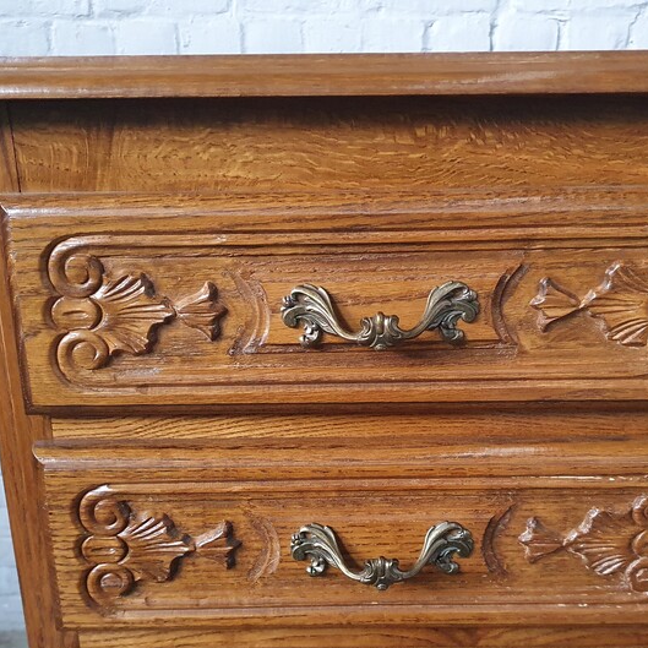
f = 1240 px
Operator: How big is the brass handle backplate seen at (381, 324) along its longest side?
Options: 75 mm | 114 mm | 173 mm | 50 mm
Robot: 114 mm
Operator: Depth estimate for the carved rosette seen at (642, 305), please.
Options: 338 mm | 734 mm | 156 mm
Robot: 734 mm
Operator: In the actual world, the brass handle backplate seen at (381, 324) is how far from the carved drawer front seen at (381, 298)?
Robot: 20 mm
